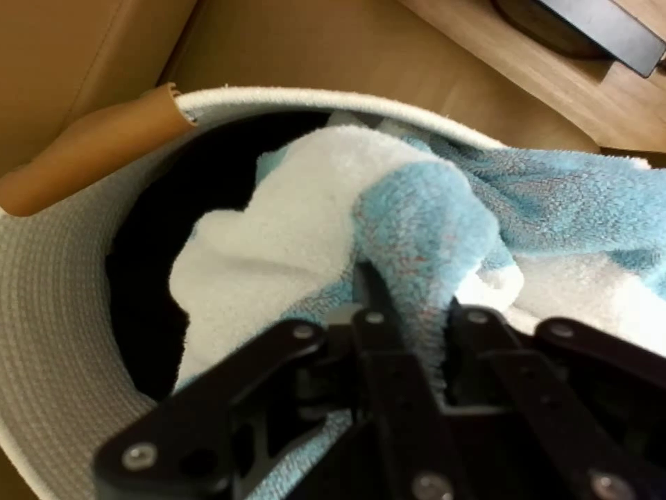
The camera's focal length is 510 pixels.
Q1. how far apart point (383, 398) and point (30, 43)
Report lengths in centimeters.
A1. 36.4 cm

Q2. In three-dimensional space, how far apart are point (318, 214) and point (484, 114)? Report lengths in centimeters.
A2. 54.0 cm

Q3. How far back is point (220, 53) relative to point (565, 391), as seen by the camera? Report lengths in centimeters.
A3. 48.0 cm

